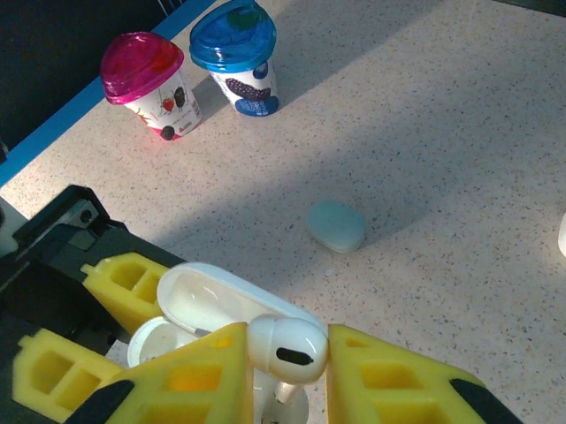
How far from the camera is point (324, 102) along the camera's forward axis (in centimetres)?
43.6

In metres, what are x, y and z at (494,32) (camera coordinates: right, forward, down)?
(0.261, 0.425, -0.228)

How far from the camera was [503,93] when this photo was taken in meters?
0.382

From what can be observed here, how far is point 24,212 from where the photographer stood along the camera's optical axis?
0.470m

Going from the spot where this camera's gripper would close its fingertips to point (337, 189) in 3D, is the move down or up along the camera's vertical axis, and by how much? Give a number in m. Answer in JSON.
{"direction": "up", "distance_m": 0.063}

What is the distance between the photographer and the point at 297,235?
0.362 m

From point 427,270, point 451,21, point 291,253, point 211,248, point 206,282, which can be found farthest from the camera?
point 451,21

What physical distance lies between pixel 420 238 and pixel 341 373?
0.292m

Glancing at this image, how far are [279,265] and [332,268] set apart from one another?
0.054 meters

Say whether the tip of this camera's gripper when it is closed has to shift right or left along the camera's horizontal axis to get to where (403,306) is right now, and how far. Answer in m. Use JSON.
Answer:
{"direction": "right", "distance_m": 0.105}

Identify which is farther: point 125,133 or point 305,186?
point 125,133

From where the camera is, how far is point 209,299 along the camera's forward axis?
113 millimetres

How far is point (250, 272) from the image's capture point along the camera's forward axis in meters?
0.355

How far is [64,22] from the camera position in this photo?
0.518 metres

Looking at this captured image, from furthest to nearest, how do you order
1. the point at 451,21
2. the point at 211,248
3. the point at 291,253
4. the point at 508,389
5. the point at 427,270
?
1. the point at 451,21
2. the point at 211,248
3. the point at 291,253
4. the point at 427,270
5. the point at 508,389

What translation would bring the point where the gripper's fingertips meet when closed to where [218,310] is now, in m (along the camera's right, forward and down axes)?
(-0.023, 0.019, -0.004)

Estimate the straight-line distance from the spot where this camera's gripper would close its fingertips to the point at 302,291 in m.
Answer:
0.245

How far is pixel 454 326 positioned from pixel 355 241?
10.9 centimetres

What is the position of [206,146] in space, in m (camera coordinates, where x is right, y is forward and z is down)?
(-0.100, 0.447, -0.090)

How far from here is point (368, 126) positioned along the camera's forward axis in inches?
15.87

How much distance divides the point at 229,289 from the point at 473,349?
0.850ft

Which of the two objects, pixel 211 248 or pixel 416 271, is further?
pixel 211 248

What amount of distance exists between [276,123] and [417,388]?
406 millimetres

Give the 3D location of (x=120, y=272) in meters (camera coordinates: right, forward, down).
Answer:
(-0.061, 0.129, 0.021)

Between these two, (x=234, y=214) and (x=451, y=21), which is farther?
(x=451, y=21)

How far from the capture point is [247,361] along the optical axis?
0.072m

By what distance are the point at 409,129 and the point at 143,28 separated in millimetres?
505
